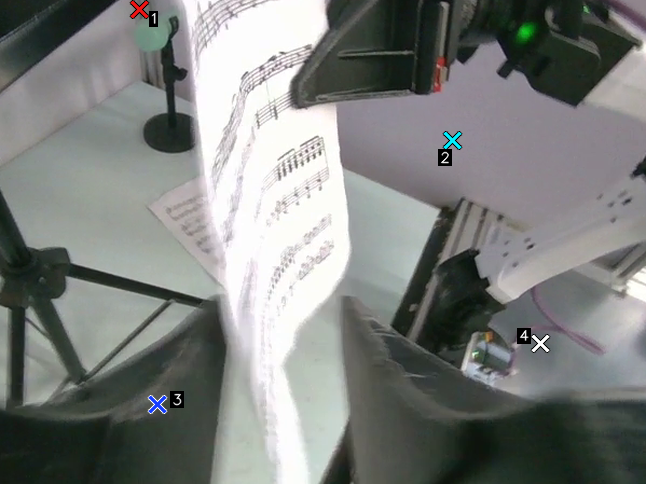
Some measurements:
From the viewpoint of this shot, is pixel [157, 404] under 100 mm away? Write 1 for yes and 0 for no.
1
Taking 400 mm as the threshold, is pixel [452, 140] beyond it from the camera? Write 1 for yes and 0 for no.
1
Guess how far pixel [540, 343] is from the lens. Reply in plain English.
It's roughly 734 mm from the lens.
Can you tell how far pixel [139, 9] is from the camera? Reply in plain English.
Roughly 908 mm.
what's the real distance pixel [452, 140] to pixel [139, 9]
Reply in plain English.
Close to 668 mm.
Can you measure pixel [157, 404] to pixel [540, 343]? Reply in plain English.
Roughly 770 mm in a straight line.
